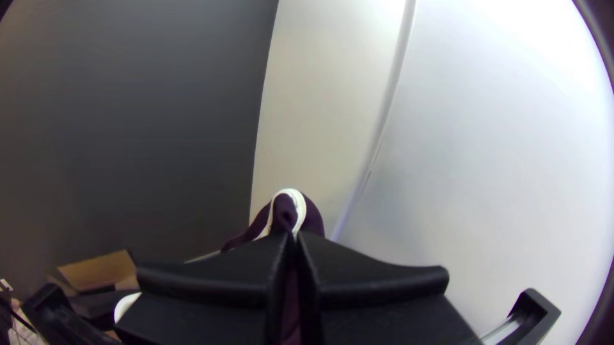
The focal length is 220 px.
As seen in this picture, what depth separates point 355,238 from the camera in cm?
71.3

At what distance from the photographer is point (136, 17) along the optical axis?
39.6 centimetres

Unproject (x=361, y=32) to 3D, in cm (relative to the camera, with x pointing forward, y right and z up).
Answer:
(47.9, 18.8, 38.6)

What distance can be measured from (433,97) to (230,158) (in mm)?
813

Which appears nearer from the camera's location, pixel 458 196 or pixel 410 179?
pixel 458 196

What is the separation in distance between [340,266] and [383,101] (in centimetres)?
54.7

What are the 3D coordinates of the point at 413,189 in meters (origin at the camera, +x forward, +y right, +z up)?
(0.514, 0.319, -0.033)

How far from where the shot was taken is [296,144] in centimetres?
80.2

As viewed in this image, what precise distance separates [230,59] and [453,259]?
3.136 ft

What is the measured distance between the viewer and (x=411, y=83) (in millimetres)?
442

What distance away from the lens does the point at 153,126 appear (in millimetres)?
632

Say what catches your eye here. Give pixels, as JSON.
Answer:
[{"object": "dark shirt", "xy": [313, 216]}]

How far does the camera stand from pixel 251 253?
0.215 feet

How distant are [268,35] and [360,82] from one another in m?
0.455

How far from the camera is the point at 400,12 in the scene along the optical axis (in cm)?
37.9

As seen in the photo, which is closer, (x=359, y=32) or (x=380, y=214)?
(x=359, y=32)

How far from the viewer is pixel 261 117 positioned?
93.5 cm

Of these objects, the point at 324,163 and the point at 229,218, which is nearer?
the point at 324,163
